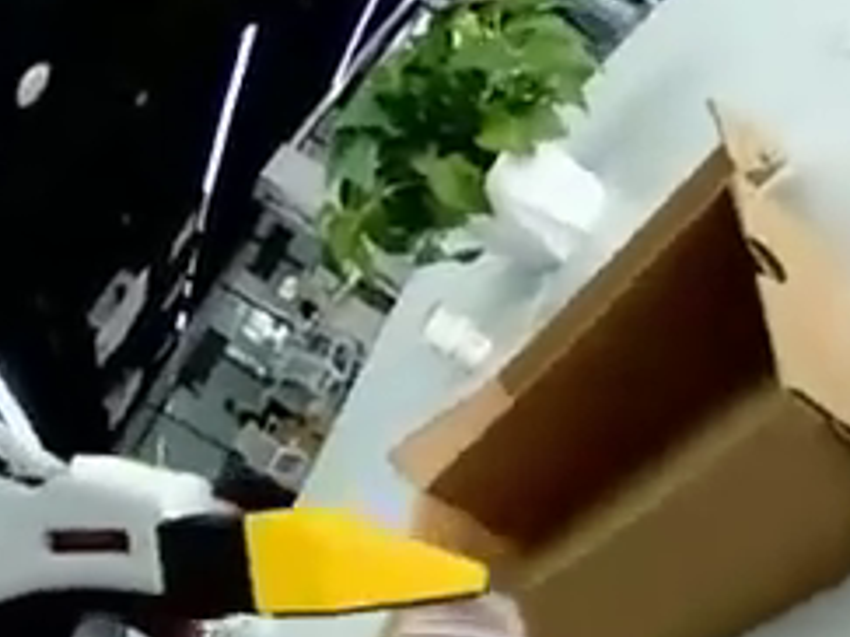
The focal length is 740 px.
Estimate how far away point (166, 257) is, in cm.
495.4
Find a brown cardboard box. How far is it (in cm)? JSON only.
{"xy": [760, 421], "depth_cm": 20.7}
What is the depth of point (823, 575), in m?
0.243
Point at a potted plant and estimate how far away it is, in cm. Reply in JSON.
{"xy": [449, 134], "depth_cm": 71.3}
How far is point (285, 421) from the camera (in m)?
5.238
